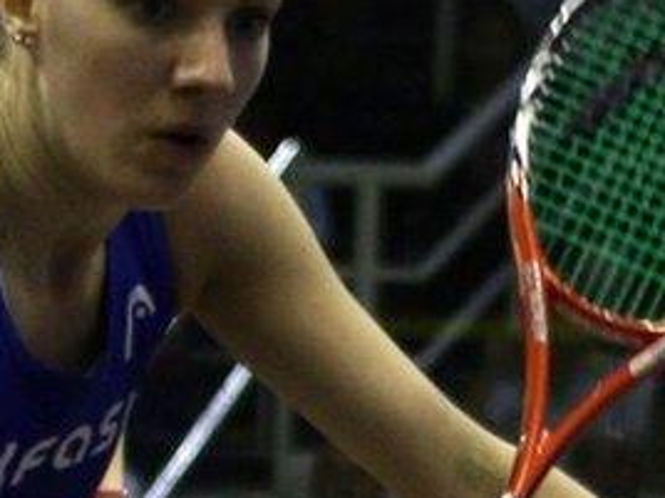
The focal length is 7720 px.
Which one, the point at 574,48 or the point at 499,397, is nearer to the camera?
the point at 574,48

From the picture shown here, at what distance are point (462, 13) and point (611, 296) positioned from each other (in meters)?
5.38

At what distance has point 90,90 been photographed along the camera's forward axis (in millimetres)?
5434

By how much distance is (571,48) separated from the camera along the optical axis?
669 cm

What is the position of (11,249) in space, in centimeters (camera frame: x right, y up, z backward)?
(-23, 0, -559)

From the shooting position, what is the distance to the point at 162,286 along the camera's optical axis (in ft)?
19.2

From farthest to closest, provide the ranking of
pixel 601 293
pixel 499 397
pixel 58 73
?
pixel 499 397
pixel 601 293
pixel 58 73

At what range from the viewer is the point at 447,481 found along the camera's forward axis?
6.04 m

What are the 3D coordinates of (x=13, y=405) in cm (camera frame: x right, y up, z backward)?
(-23, -11, -552)

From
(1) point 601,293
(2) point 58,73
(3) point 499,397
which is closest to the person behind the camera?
(2) point 58,73

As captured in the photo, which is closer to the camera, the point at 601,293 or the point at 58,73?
the point at 58,73

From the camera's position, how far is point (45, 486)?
18.7 feet

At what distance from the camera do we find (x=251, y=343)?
19.8ft

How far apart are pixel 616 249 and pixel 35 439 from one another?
109 cm

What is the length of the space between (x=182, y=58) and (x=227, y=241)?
0.57m

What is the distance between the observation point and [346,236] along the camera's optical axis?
1197cm

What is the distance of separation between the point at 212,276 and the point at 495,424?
5.94 meters

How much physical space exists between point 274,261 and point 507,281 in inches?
238

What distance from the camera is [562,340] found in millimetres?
11736

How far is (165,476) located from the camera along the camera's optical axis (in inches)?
474

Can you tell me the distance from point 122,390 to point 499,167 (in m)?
6.25

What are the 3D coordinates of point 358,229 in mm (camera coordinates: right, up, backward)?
(40, 31, -11977)
